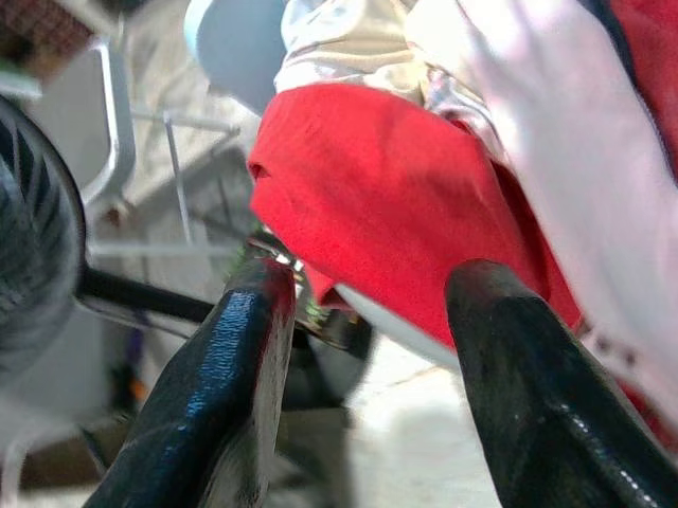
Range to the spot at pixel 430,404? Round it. 33 in
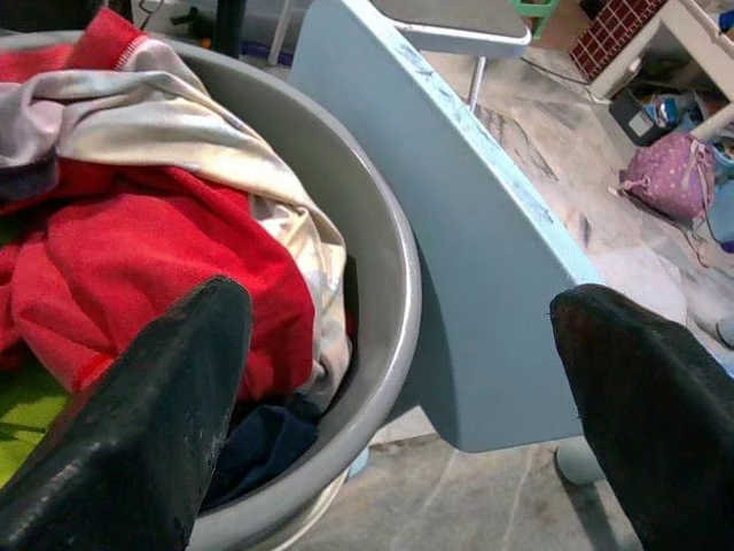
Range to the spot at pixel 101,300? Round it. 9 in
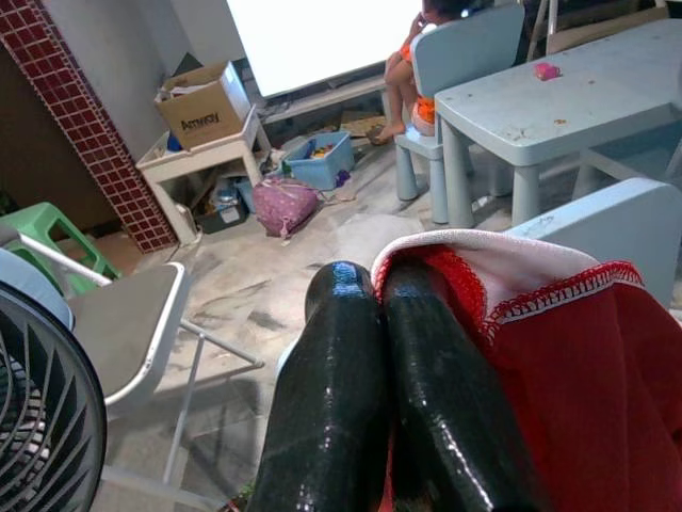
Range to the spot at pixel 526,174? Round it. 36 in
